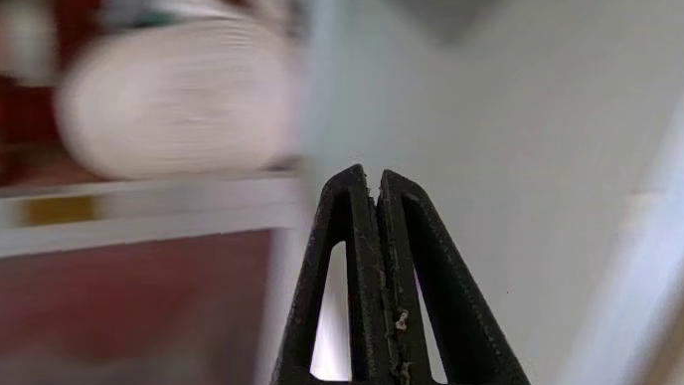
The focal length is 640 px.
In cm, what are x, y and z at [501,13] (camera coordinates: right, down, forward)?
(13.1, -14.6, 53.4)

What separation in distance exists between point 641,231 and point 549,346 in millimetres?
139

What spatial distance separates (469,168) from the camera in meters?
0.598

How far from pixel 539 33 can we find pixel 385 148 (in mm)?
243

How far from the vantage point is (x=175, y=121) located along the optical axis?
0.763 metres

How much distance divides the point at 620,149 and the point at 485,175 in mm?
145

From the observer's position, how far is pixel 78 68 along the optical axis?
2.313 ft

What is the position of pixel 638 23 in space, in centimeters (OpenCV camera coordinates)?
(19.4, -11.1, 42.9)

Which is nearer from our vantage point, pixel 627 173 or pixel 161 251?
pixel 627 173

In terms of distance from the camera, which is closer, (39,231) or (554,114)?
(554,114)

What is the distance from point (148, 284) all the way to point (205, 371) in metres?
0.184

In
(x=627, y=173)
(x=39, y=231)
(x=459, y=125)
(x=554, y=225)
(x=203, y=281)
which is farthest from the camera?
(x=203, y=281)

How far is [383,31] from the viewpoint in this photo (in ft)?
2.243

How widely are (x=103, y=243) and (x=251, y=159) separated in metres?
0.207

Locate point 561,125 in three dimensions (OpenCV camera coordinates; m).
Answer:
(0.167, -0.050, 0.496)

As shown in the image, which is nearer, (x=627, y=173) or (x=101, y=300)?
(x=627, y=173)

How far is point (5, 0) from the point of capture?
0.656 meters

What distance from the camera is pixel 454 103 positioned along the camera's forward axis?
0.601 metres

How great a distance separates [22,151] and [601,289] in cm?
68.1

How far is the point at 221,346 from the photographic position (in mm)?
912

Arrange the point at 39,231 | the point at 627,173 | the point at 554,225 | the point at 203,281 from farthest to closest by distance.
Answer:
the point at 203,281 → the point at 39,231 → the point at 554,225 → the point at 627,173

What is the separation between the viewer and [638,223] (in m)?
0.446

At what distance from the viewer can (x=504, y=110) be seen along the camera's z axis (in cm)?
54.5
